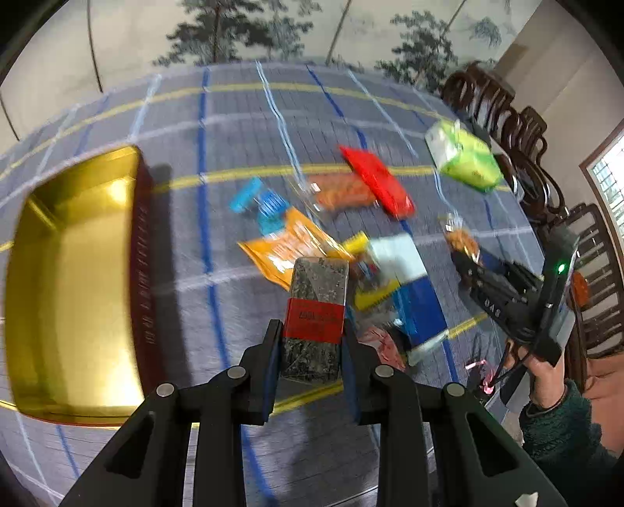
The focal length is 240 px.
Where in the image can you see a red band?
(317,308)

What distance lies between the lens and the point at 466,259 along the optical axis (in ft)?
0.76

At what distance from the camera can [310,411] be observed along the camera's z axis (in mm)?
160

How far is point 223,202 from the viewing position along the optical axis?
0.21 meters

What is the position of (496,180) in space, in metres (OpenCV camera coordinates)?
(0.325, -0.149, 0.310)

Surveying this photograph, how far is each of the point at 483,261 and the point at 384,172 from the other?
0.556 feet

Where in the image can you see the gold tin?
(74, 281)

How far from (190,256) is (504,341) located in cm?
37.9

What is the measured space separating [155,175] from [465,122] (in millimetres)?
1250

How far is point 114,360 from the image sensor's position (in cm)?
12.2

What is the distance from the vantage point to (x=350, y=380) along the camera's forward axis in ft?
0.26

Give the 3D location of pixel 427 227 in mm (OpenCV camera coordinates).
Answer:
(139, -45, 262)

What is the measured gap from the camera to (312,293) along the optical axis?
0.355 ft

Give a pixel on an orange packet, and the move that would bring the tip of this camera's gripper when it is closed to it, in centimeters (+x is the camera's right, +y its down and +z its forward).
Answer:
(285,250), offset (-1.9, -4.6, 4.7)

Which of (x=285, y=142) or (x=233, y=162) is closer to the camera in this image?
(x=233, y=162)

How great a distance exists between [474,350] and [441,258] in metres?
0.12

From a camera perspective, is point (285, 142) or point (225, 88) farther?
point (225, 88)

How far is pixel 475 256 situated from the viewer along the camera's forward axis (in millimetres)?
245

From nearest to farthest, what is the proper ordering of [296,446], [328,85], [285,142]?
1. [296,446]
2. [285,142]
3. [328,85]

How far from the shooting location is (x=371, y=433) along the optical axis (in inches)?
6.37
